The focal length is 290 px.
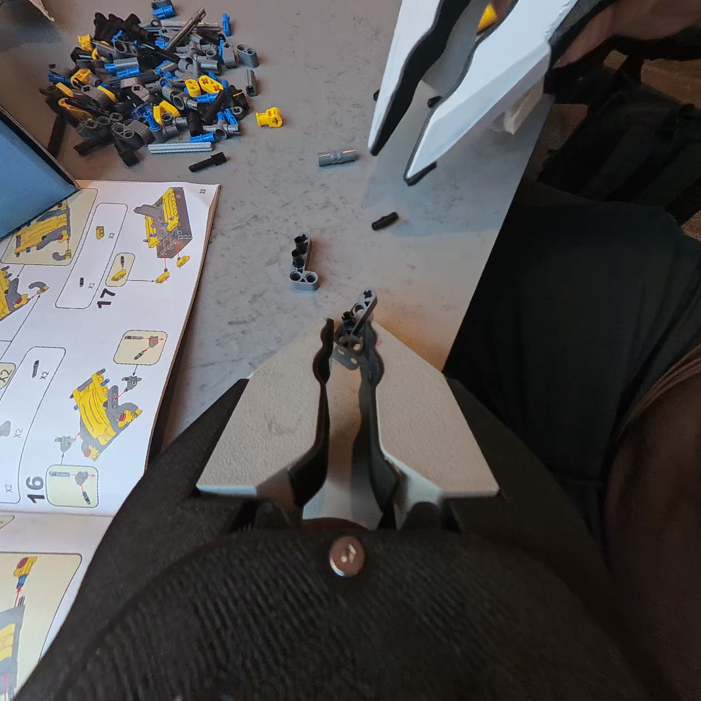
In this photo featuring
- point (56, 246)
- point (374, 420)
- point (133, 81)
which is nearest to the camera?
point (374, 420)

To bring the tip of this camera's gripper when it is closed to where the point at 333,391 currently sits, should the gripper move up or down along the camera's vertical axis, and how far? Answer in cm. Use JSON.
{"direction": "down", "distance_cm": 3.5}

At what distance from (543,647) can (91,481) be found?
0.161 metres

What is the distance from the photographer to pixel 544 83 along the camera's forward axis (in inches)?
7.44

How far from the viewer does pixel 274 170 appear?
0.186 metres

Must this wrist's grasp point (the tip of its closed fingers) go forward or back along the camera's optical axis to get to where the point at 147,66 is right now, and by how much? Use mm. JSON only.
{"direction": "forward", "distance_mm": 59}

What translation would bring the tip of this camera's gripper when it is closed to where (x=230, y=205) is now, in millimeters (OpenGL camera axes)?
(-72, 73, -26)

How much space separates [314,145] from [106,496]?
0.730 feet

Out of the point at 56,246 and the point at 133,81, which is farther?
the point at 133,81

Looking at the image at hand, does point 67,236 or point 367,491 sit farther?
point 67,236

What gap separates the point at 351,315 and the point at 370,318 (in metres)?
0.019

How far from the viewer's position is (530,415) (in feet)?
0.823

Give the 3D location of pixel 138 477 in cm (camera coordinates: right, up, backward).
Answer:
(-9.0, -5.4, -12.6)

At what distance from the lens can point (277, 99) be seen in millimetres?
205

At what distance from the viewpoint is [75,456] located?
12.6 centimetres

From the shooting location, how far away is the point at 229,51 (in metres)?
0.208

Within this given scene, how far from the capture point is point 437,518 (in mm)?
58

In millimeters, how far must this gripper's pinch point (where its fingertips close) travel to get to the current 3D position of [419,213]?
83

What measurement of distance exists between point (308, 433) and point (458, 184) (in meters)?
0.182

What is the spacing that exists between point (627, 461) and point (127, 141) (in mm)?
398

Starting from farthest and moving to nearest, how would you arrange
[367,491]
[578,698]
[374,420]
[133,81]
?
[133,81] > [367,491] > [374,420] > [578,698]

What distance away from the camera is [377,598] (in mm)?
45

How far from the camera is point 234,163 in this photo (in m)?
0.188

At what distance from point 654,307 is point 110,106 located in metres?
0.429

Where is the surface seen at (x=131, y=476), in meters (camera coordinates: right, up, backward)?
(-0.093, -0.054, -0.126)

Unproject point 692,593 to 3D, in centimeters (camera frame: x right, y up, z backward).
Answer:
(18.1, -12.9, -15.6)
